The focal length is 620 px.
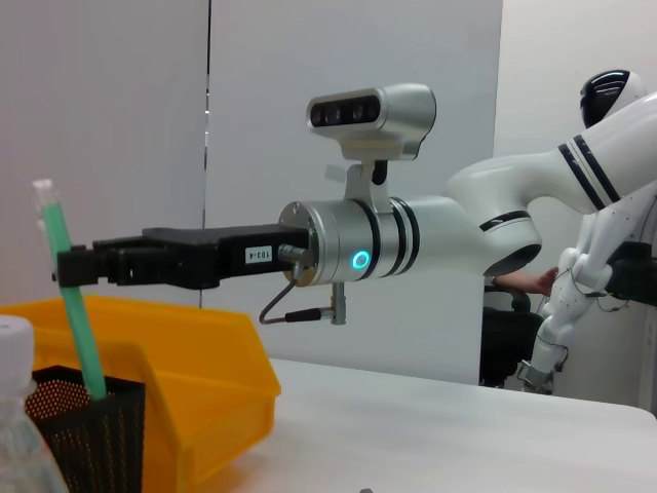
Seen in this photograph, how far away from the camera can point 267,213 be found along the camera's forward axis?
86.4 centimetres

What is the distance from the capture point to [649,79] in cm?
218.0

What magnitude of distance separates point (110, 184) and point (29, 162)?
11.4cm

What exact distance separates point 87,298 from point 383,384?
36.4cm

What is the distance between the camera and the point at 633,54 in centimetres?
220.2

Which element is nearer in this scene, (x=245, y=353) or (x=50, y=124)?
(x=245, y=353)

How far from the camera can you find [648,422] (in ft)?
2.189

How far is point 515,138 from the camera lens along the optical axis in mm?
2325

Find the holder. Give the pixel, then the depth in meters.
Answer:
(87,431), 0.314 meters

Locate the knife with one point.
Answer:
(70, 308)

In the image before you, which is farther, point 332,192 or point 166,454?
point 332,192

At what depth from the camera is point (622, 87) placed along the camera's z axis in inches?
72.42

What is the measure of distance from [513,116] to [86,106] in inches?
72.92

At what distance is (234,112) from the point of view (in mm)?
865

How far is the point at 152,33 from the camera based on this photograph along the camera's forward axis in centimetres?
76.6

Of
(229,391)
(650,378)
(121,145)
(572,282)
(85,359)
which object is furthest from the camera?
(650,378)

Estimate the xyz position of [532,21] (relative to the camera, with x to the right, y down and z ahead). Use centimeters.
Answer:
(76.0, -82.5, 228.1)

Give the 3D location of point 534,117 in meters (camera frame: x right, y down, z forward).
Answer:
(0.776, -0.481, 2.301)

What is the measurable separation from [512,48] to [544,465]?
2.052 meters
